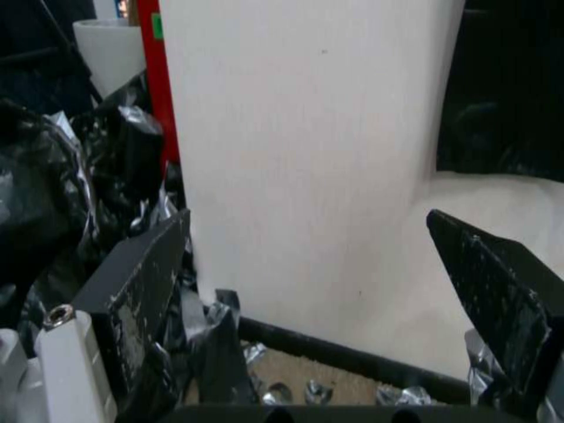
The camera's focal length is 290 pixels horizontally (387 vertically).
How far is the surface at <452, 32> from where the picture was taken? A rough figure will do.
352 millimeters
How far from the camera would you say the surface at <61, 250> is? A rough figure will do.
418 millimeters
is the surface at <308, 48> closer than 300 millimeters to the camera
no
